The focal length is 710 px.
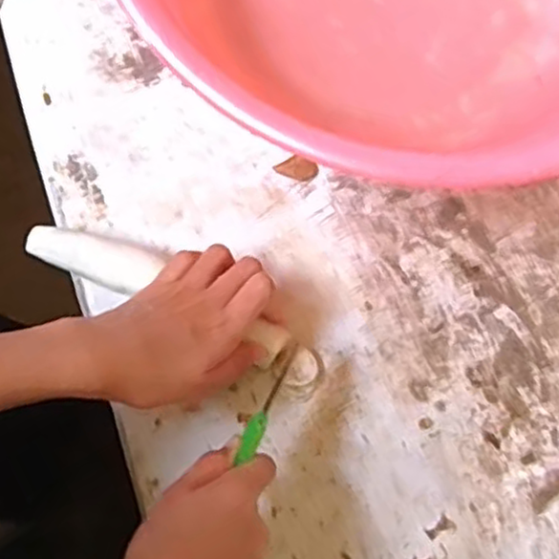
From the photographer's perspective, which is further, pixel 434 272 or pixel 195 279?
pixel 434 272

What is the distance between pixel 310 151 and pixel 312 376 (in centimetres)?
14.9

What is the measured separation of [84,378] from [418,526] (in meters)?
0.227

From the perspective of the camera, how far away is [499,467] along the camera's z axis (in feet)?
1.571

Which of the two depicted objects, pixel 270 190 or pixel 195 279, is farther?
pixel 270 190

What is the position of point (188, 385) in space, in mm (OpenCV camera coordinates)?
(-52, 58, 399)

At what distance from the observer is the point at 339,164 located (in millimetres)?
405

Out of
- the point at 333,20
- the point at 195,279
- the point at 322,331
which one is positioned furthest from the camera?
the point at 333,20

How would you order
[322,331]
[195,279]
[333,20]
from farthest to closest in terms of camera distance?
[333,20] > [322,331] > [195,279]

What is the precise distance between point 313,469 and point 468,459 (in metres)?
0.099

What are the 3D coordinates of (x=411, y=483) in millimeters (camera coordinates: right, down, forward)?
(79, 124, 463)

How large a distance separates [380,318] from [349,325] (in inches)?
0.90

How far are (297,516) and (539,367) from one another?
191 millimetres

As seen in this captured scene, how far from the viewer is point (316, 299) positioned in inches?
19.33

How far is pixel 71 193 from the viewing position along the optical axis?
49.5 cm

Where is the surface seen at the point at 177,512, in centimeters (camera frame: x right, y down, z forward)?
(-5.2, 11.6, 36.2)

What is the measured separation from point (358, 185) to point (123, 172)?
6.71 inches

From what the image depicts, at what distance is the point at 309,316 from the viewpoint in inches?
19.12

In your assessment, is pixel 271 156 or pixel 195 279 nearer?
pixel 195 279

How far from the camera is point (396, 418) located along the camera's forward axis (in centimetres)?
47.4

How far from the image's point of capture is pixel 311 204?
20.16 inches

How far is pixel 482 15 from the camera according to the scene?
21.94 inches

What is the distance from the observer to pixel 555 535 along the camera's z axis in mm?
473
